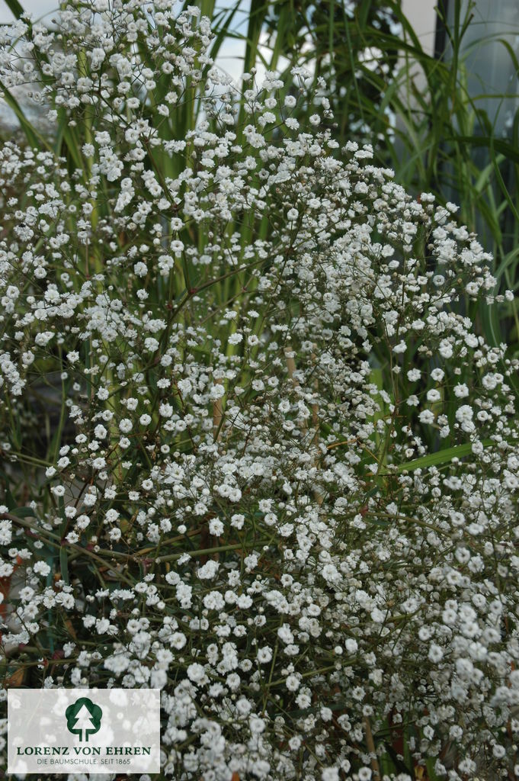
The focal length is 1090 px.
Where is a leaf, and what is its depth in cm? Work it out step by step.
Location: (439, 457)
Edges: (385, 474), (491, 441)
Span in pixels = √((491 − 385)² + (474 − 441)²) = 111 px
Physical span ≈ 8.0 cm
Depth = focal length × physical span / span in pixels = 1090 × 8.0 / 111 = 78.6 cm
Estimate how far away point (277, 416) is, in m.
0.774
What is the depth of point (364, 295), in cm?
81.7
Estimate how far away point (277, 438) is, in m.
0.769
